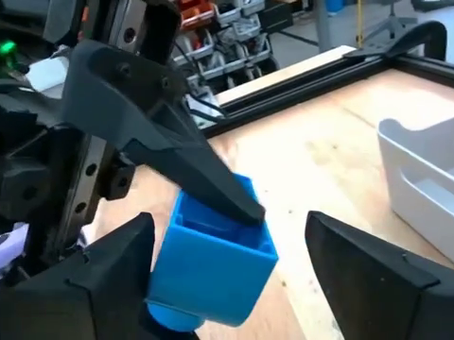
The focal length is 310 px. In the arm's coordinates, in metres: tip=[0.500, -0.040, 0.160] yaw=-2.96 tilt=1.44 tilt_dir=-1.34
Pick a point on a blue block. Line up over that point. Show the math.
Blue block: at (212, 253)
Spot straight below the gripper: (228, 223)
Error right in the picture ≈ -0.005 m
Error up in the picture ≈ -0.019 m
Picture right, in the arm's axes = (cos(yaw), sin(yaw)) = (cos(-2.96), sin(-2.96)) = (-0.984, -0.181)
Picture up, in the arm's axes = (-sin(yaw), cos(yaw)) = (0.181, -0.984)
Move = error right × picture right + error up × picture up = -0.005 × (-0.984, -0.181) + (-0.019) × (0.181, -0.984) = (0.001, 0.020) m
New position = tip + move = (0.500, -0.040) + (0.001, 0.020) = (0.501, -0.020) m
Length of the move = √(0.001² + 0.020²) = 0.02002 m
Lined up already (within 0.02 m)? 0.02002 ≥ 0.02, so no
